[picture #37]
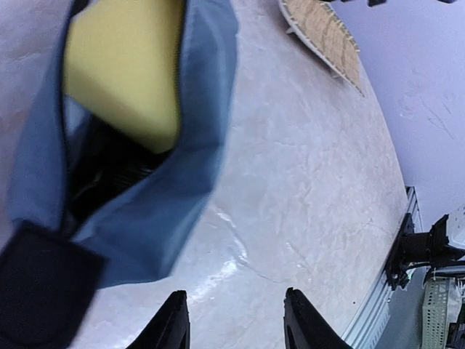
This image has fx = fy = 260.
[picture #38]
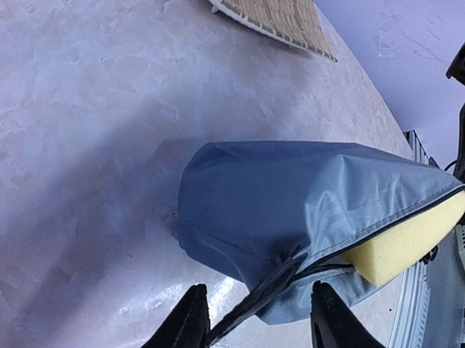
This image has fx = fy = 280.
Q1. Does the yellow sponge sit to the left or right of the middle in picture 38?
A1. Right.

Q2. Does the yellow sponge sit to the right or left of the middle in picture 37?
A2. Left.

